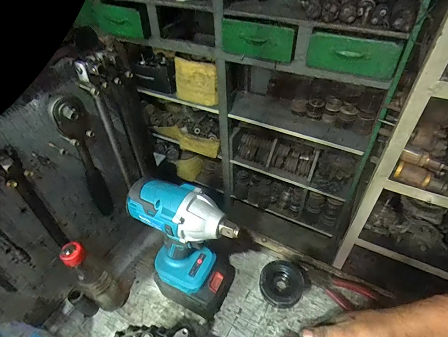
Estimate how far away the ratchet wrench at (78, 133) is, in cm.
46.2
